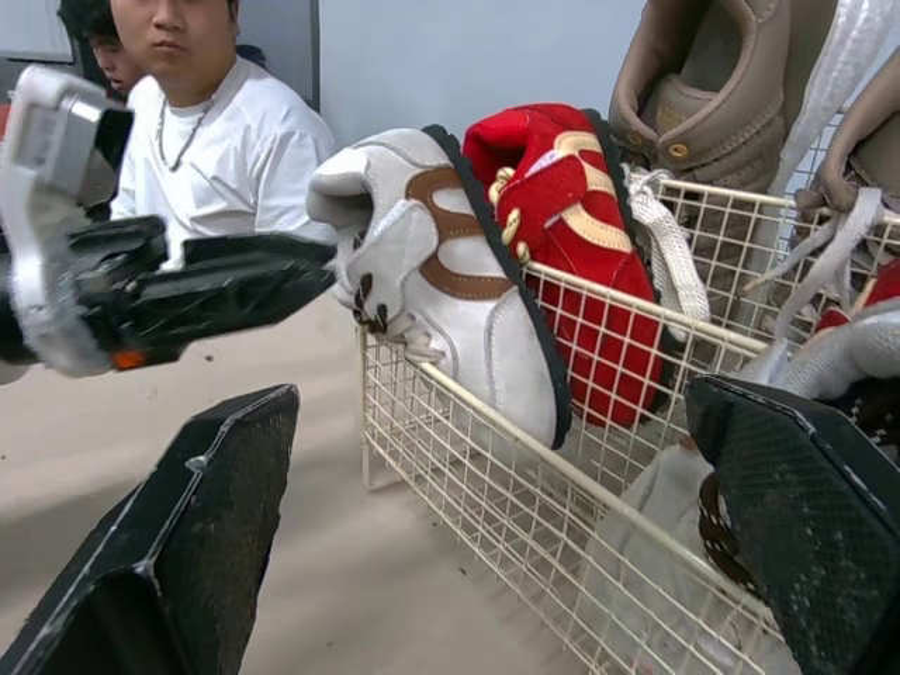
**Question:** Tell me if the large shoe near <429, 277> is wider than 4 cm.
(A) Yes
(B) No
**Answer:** A

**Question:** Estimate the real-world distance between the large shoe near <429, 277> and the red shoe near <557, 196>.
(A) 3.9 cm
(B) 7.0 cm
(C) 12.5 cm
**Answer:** B

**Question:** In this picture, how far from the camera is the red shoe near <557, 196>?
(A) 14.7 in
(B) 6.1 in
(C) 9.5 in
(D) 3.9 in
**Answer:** C

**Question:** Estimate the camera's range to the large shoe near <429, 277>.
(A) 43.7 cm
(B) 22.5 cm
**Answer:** B

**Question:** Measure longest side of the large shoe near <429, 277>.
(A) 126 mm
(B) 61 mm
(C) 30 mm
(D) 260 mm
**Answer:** A

